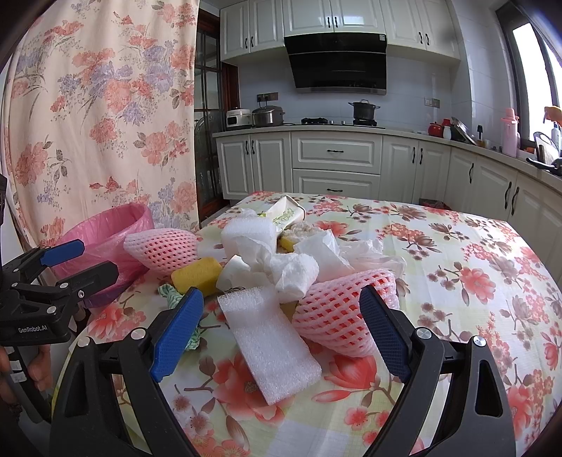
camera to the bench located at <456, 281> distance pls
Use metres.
The camera is 0.239m from the bench located at <456, 281>.
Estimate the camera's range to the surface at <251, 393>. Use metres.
About 0.151m from the camera.
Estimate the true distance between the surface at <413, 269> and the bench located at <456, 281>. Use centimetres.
They're about 7.5cm apart.
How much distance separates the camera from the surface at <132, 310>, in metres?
About 0.235m from the camera.
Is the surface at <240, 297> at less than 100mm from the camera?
no
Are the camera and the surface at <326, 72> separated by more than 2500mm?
no
